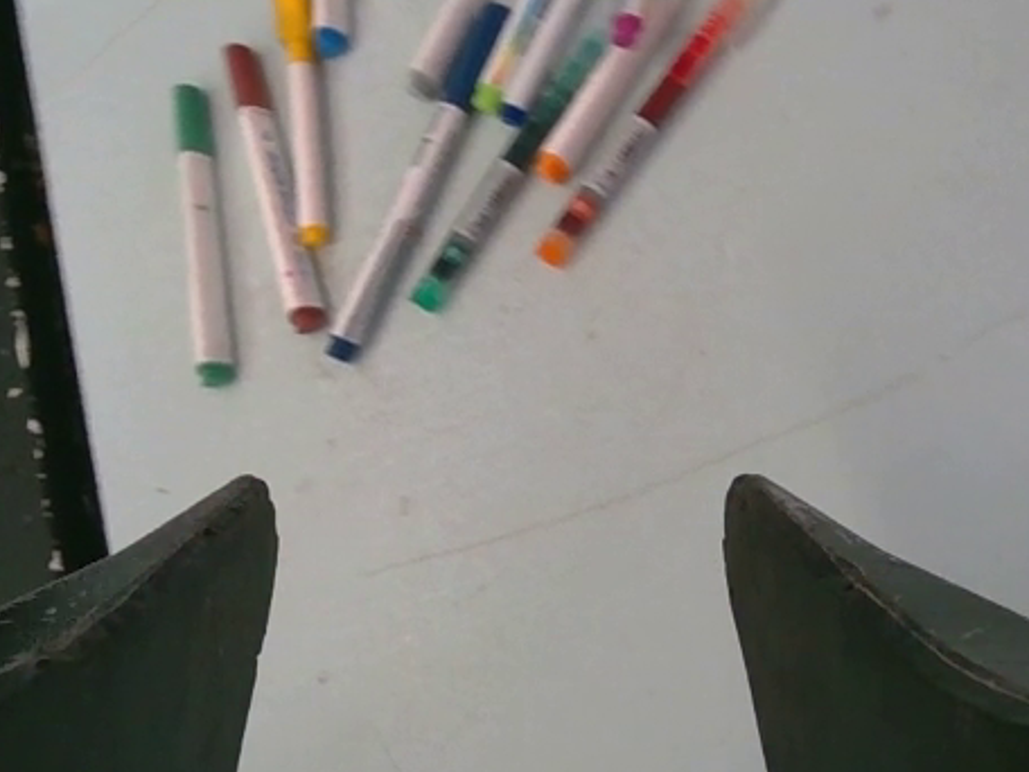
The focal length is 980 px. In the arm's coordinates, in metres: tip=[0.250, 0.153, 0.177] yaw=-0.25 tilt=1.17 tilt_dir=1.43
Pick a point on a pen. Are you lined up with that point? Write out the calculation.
Pen: pixel (423, 183)
Spot straight below the gripper: (634, 576)
Gap right in the image ≈ -0.067 m
Gap up in the image ≈ 0.138 m
Image right, in the arm's axes = (cos(yaw), sin(yaw)) = (cos(-0.25), sin(-0.25)) = (0.969, -0.247)
Image up, in the arm's axes = (-sin(yaw), cos(yaw)) = (0.247, 0.969)
Move = gap right × image right + gap up × image up = -0.067 × (0.969, -0.247) + 0.138 × (0.247, 0.969) = (-0.031, 0.150) m
Target = tip + move = (0.250, 0.153) + (-0.031, 0.150) = (0.219, 0.303) m
Length of the move = √((-0.031)² + 0.150²) = 0.153 m
Lined up (within 0.02 m)? 0.153 ≥ 0.02, so no
